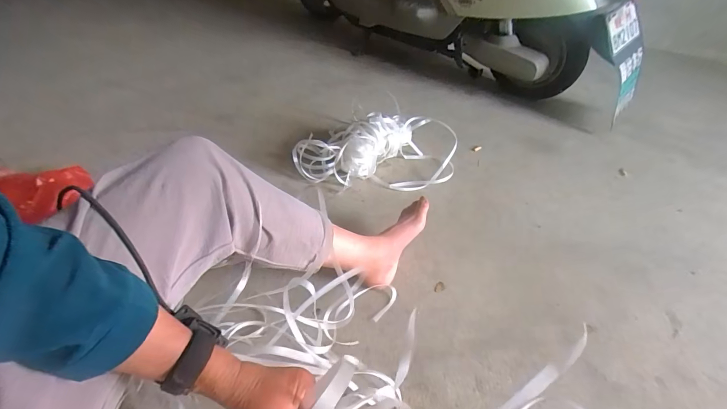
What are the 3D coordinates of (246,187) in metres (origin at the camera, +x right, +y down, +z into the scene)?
(-0.154, -0.022, 0.463)

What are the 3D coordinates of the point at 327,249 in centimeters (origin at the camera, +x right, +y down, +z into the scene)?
(-5.9, 7.4, 57.0)

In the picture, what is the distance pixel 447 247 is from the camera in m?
0.800

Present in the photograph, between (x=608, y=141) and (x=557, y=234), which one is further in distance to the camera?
(x=608, y=141)

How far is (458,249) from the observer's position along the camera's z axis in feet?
2.608

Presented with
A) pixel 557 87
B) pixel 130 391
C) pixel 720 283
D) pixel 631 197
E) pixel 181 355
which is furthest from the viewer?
pixel 557 87

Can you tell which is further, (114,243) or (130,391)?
(130,391)

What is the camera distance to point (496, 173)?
3.300 ft

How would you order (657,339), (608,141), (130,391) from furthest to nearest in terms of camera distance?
(608,141), (657,339), (130,391)

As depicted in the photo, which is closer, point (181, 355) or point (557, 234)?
point (181, 355)

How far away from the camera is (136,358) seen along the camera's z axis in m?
0.319

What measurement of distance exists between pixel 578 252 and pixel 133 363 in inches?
33.88

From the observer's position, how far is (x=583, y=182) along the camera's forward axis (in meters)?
1.004

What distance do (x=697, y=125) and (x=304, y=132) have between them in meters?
1.549

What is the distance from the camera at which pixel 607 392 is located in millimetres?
581

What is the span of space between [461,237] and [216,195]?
577mm

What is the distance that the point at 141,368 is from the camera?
324 millimetres

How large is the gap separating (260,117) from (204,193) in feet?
3.062

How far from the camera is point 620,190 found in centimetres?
100.1

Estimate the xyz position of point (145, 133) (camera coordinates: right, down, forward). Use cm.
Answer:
(-75.8, -24.6, 121.6)

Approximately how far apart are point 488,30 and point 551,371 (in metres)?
1.265

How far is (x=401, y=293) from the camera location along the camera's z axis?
2.329 ft

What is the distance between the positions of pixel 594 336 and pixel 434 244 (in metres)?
0.346
